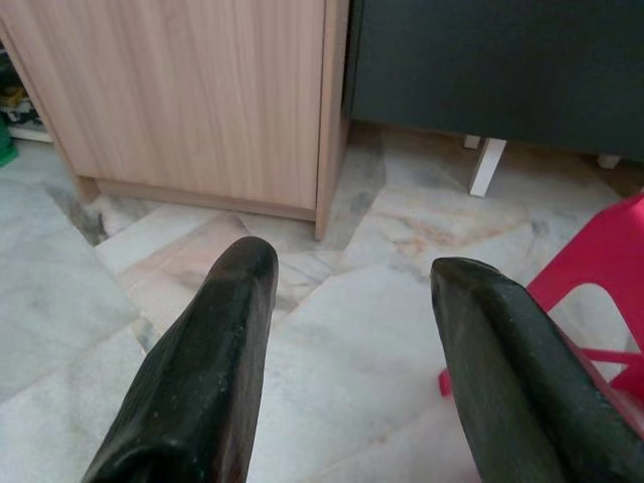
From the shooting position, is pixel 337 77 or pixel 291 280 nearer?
pixel 337 77

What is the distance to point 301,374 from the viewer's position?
69.2 cm

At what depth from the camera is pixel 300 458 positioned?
600mm

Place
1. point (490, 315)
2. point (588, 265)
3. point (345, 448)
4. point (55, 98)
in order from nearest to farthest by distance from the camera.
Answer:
1. point (490, 315)
2. point (588, 265)
3. point (345, 448)
4. point (55, 98)

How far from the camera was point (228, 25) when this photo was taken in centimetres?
62.1

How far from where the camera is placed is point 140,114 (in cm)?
76.2

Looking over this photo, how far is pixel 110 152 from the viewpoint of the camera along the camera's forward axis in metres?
0.839

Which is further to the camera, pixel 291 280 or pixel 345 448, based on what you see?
pixel 291 280

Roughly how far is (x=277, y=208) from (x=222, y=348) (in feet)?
2.732

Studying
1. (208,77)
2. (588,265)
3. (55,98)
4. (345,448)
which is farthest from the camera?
(55,98)

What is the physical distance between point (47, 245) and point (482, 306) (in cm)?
99.8

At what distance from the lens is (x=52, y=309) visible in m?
0.756

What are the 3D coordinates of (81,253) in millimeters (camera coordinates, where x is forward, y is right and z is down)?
(850, -507, 20)

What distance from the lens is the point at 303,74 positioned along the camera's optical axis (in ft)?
2.159

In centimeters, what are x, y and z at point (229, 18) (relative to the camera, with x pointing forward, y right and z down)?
(61.4, -14.3, -33.9)

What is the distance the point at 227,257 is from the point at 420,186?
103.5cm

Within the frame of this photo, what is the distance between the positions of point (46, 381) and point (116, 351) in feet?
0.353

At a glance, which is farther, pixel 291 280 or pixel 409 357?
pixel 291 280

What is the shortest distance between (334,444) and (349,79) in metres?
0.659

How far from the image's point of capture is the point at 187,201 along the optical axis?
93.5 centimetres

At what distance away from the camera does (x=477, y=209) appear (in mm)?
1021

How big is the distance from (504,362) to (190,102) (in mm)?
764

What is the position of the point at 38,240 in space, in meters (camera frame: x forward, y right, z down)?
(0.869, -0.609, -0.006)
